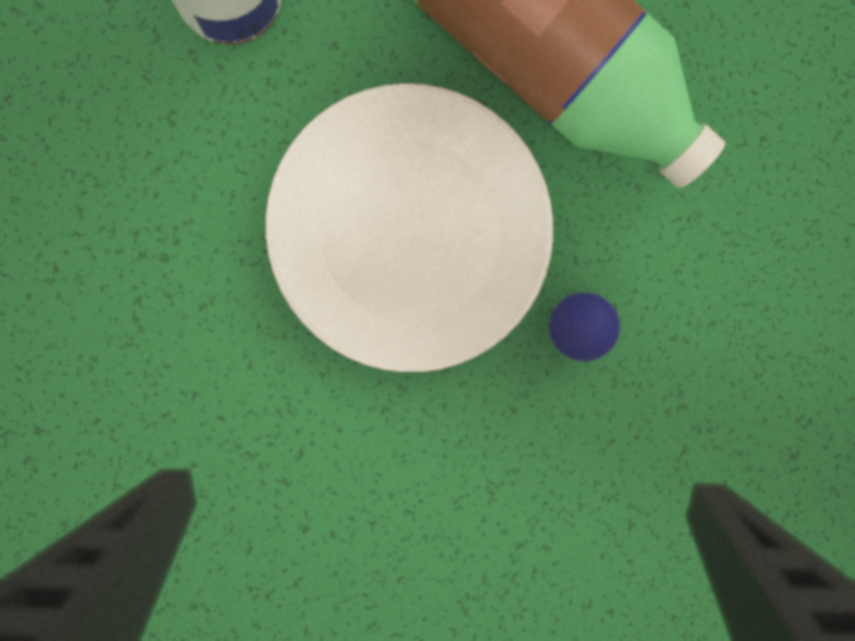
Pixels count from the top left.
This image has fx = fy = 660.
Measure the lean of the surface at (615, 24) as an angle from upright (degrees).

83 deg

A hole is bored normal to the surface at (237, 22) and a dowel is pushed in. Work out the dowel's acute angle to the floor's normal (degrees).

90 deg

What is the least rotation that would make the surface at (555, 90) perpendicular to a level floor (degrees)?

28 deg

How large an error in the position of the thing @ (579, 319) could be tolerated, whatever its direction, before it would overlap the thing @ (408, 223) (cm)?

1 cm

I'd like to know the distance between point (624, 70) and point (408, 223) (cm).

13 cm

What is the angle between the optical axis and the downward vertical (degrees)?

6 deg

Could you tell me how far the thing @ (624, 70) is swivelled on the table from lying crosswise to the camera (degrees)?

40 deg

